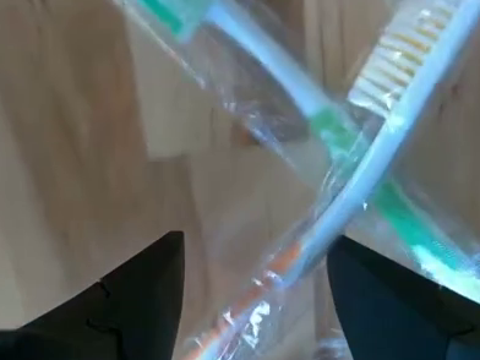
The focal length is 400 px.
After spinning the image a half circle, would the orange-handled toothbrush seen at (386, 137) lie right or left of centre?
left
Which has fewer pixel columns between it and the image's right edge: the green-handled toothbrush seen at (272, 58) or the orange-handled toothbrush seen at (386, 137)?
the orange-handled toothbrush
